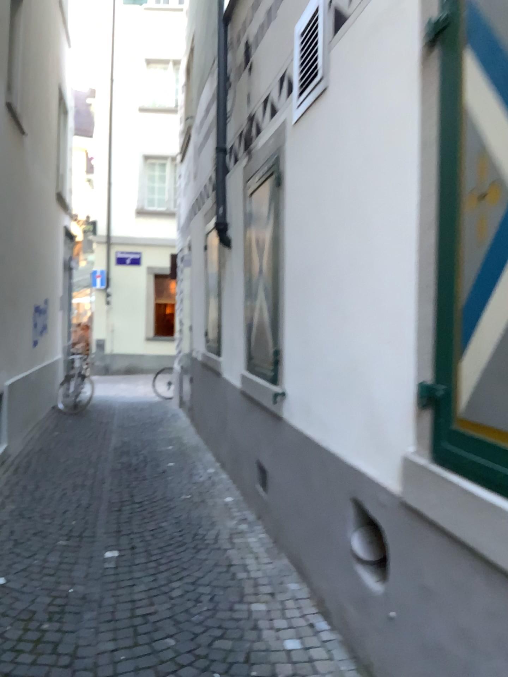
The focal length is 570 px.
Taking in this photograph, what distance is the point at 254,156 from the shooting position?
167 inches

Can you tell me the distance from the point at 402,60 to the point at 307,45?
1.26 m

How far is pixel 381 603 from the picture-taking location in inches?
83.4

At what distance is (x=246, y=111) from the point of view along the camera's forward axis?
4.51 metres

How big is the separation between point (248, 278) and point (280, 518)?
1866 mm

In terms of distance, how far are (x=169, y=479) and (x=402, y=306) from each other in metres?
3.50

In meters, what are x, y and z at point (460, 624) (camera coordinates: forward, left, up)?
(1.59, -0.58, -0.82)

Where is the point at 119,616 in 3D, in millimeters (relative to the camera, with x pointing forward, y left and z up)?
(2678, 632, -1346)

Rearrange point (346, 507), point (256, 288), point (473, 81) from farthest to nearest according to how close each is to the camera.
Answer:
point (256, 288)
point (346, 507)
point (473, 81)

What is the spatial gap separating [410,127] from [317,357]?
1.30 m

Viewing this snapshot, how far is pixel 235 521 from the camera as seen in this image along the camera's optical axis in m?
3.93

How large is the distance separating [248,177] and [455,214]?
2.93 meters

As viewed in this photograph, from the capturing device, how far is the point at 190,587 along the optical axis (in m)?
2.96

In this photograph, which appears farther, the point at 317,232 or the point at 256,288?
the point at 256,288

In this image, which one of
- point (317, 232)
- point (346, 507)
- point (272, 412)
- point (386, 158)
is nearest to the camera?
point (386, 158)

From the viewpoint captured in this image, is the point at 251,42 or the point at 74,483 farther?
the point at 74,483

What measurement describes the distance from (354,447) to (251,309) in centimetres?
217

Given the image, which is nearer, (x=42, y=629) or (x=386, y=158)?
(x=386, y=158)

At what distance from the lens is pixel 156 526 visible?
3.84 metres

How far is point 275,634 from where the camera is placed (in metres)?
2.49

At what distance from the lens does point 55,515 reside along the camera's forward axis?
400 cm

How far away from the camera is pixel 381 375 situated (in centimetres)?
215

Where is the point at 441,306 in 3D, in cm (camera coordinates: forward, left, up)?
(174, -58, 7)
